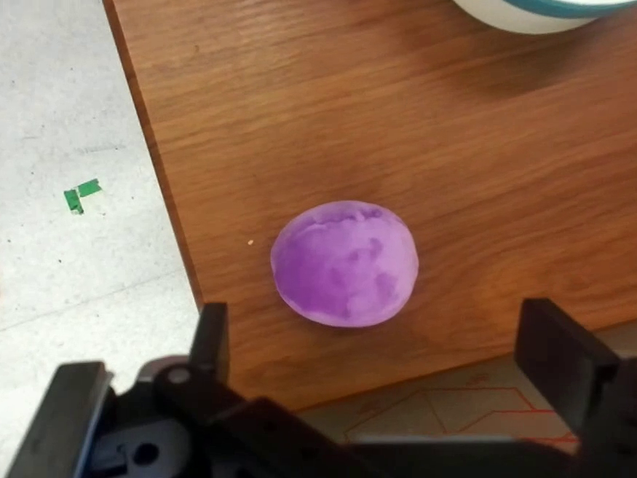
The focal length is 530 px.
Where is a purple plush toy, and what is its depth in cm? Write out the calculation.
Location: (342, 253)
Opposite edges: (271, 264), (418, 264)
Size in pixels = 418 - 271 = 147 px
Physical size ~ 6.7 cm
Distance = focal length * physical size / size in pixels = 530 * 6.7 / 147 = 24.2 cm
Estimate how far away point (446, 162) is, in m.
0.28
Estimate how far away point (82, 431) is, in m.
0.10
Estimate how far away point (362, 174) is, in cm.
28.3
